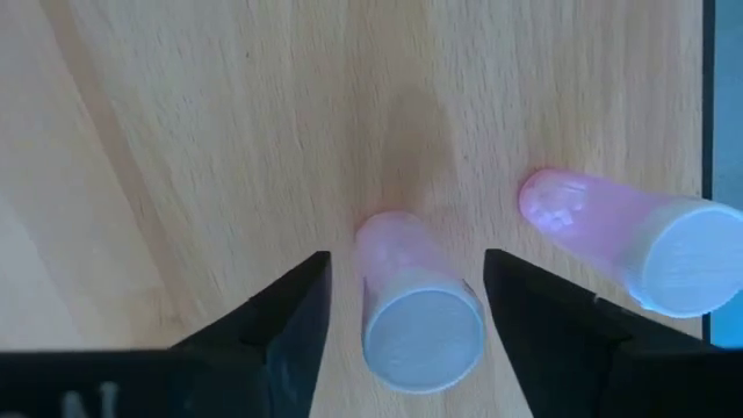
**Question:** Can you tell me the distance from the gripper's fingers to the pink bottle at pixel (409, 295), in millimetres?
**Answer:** 33 millimetres.

